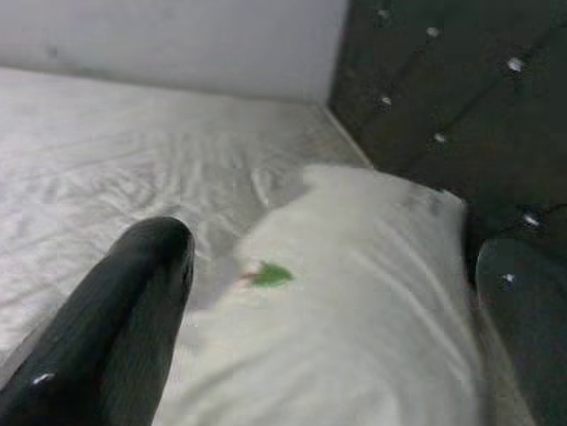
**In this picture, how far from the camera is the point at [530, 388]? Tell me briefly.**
From the viewpoint of this photo, the point at [530, 388] is 8.1 cm away.

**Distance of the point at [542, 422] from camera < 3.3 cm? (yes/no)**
no

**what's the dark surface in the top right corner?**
It looks like a dark padded headboard with shiny studs.

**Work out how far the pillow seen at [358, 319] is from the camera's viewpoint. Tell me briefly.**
In camera coordinates, the pillow seen at [358, 319] has a depth of 41.5 cm.

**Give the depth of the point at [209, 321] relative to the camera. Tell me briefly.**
The z-distance from the camera to the point at [209, 321] is 42.4 cm.

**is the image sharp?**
No, it's soft and blurry.

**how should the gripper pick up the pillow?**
Open wide, pinch a good fold of the fabric near an edge or corner, and lift slowly so it doesn't slip out.

